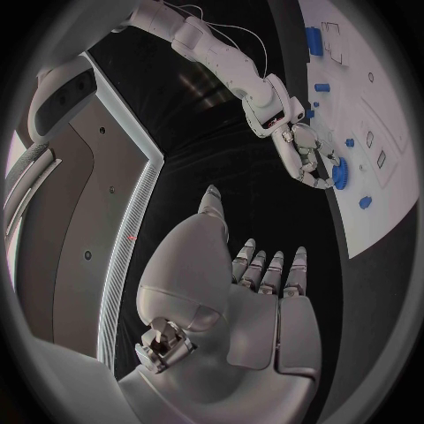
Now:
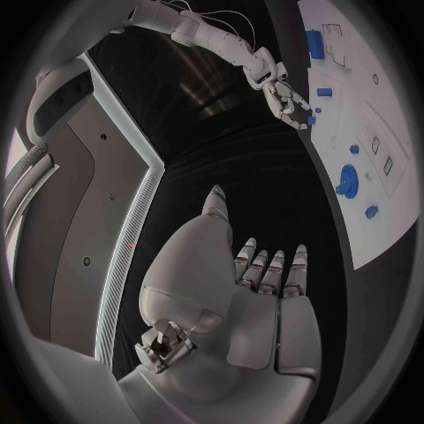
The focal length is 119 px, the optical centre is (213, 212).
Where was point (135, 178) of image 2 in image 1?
[135, 171]
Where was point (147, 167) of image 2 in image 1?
[147, 159]
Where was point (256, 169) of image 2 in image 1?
[255, 160]
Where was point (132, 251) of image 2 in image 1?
[132, 245]
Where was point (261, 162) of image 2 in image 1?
[260, 153]
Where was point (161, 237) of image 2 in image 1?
[161, 228]
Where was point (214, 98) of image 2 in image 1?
[213, 90]
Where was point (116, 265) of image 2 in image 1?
[117, 258]
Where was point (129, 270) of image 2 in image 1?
[130, 262]
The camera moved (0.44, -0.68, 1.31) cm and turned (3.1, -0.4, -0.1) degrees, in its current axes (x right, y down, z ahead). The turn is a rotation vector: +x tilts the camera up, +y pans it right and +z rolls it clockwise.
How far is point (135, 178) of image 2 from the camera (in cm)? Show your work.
In image 1: (135, 171)
Lens distortion: too large to triangulate
Depth ~ 121.8 cm
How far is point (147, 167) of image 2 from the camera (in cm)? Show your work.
In image 1: (147, 159)
Lens distortion: too large to triangulate
Depth ~ 135.4 cm
